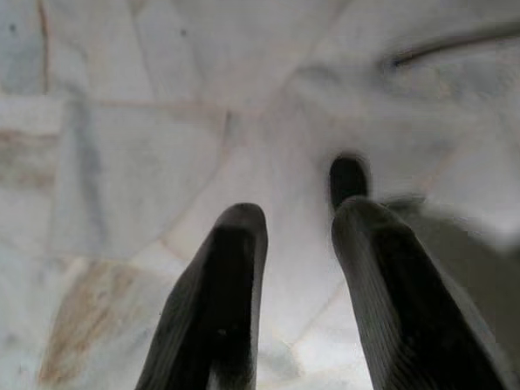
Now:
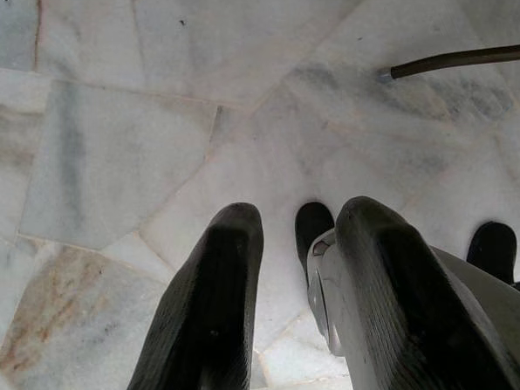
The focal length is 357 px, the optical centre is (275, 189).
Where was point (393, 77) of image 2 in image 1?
[395, 64]
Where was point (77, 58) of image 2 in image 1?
[85, 78]
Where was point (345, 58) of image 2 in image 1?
[346, 52]
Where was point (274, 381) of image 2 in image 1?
[307, 371]
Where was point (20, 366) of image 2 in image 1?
[63, 379]
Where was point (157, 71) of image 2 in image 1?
[164, 84]
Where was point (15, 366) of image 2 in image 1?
[58, 379]
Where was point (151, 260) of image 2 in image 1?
[177, 266]
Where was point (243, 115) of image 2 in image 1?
[252, 118]
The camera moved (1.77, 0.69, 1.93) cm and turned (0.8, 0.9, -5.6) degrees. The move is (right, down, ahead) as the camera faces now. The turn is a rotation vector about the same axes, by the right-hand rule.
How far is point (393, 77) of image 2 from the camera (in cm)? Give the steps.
Match in image 1: (395, 64)
Lens distortion: small
Without the rotation = (395, 64) rotated by (-0.8, -0.9, 5.6) degrees = (400, 82)
Parallax in x = 400 - 393 = 7 px, too small to triangulate
Depth: about 62.5 cm
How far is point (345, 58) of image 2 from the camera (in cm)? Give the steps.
Match in image 1: (346, 52)
Lens distortion: small
Without the rotation = (346, 52) rotated by (-0.8, -0.9, 5.6) degrees = (353, 65)
Parallax in x = 353 - 345 = 8 px, too small to triangulate
Depth: about 66.1 cm
